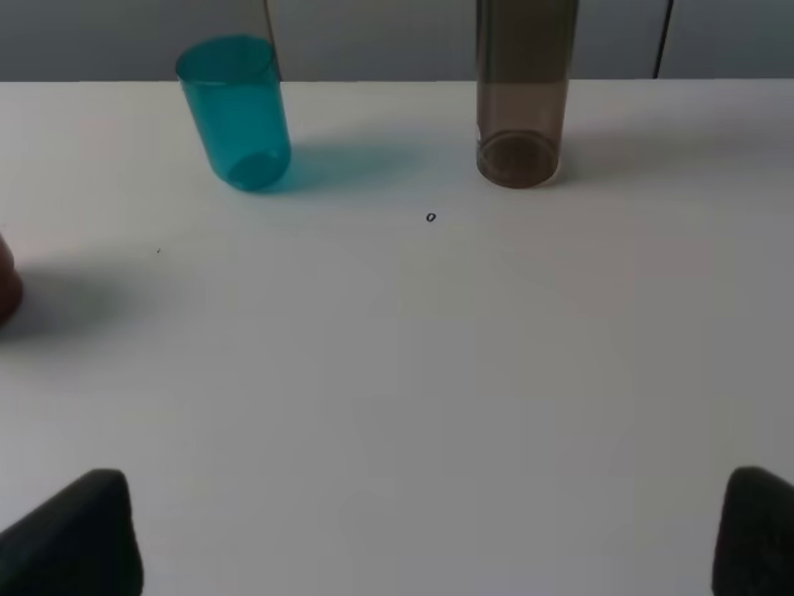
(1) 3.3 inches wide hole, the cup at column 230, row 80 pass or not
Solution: yes
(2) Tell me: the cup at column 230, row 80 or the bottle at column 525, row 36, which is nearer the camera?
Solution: the bottle
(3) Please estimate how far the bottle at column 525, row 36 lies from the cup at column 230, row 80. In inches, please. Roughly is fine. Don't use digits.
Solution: eight inches
